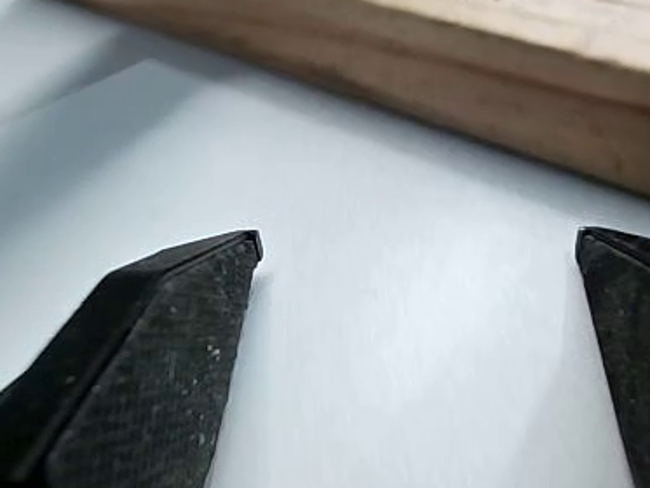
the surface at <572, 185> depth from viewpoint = 10.7 cm.
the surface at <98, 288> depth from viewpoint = 7.4 cm.
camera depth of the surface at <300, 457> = 9.1 cm.
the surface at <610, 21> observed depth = 8.9 cm.
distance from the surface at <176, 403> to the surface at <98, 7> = 15.0 cm.
